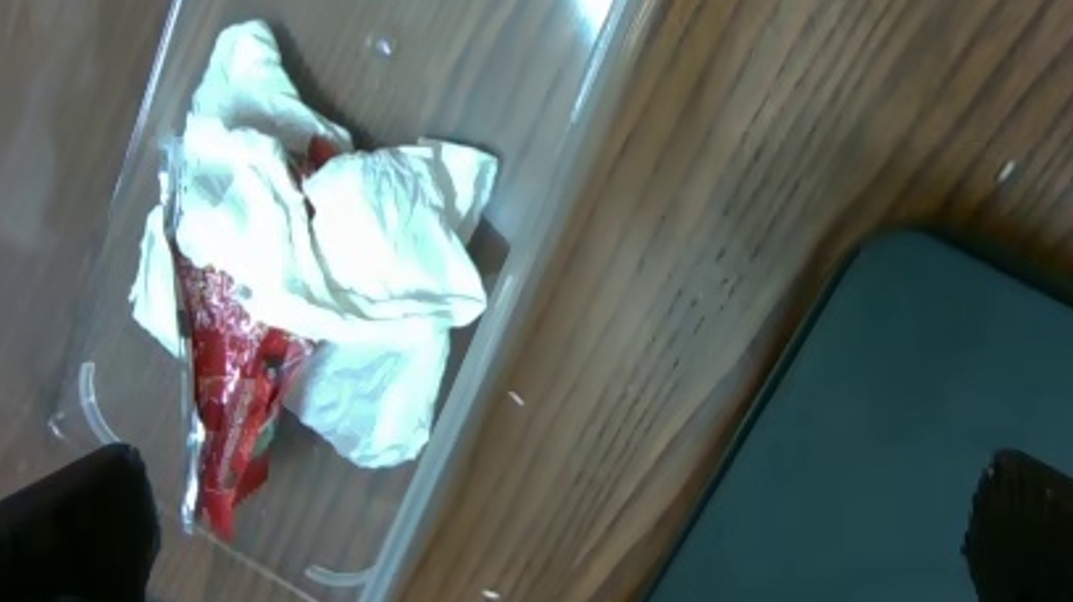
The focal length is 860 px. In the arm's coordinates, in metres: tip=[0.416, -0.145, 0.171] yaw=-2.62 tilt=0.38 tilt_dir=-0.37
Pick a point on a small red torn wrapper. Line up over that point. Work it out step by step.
Small red torn wrapper: pixel (224, 398)
Spot straight below the gripper: (702, 218)
Offset right in the picture ≈ -0.151 m
Offset up in the picture ≈ -0.062 m
Picture right, in the arm's axes = (cos(yaw), sin(yaw)) = (cos(-2.62), sin(-2.62)) = (-0.867, -0.498)
Picture up, in the arm's axes = (-sin(yaw), cos(yaw)) = (0.498, -0.867)
Move = offset right * picture right + offset up * picture up = -0.151 * (-0.867, -0.498) + (-0.062) * (0.498, -0.867) = (0.100, 0.129) m
Target = tip + move = (0.416, -0.145) + (0.100, 0.129) = (0.516, -0.016) m
Length of the move = sqrt(0.100^2 + 0.129^2) = 0.163 m
Lined up to begin with (within 0.02 m)? 0.163 >= 0.02, so no
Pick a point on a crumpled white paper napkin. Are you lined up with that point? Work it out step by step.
Crumpled white paper napkin: pixel (343, 279)
Spot straight below the gripper: (702, 218)
Offset right in the picture ≈ -0.105 m
Offset up in the picture ≈ -0.019 m
Picture right, in the arm's axes = (cos(yaw), sin(yaw)) = (cos(-2.62), sin(-2.62)) = (-0.867, -0.498)
Picture up, in the arm's axes = (-sin(yaw), cos(yaw)) = (0.498, -0.867)
Move = offset right * picture right + offset up * picture up = -0.105 * (-0.867, -0.498) + (-0.019) * (0.498, -0.867) = (0.082, 0.069) m
Target = tip + move = (0.416, -0.145) + (0.082, 0.069) = (0.498, -0.076) m
Length of the move = sqrt(0.082^2 + 0.069^2) = 0.107 m
Lined up (within 0.02 m)? 0.107 >= 0.02, so no
